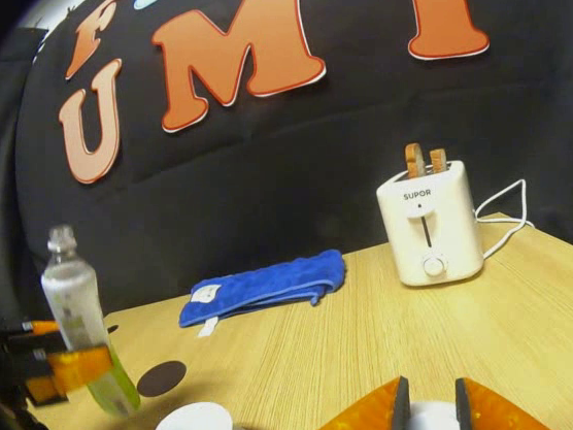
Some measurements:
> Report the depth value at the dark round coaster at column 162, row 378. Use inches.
16.6 inches
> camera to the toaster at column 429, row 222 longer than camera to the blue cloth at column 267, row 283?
No
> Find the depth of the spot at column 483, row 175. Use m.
0.582 meters
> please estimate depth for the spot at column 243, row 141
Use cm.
67.9 centimeters
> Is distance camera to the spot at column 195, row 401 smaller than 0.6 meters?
Yes
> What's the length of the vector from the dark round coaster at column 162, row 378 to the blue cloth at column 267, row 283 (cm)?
29.3 centimeters
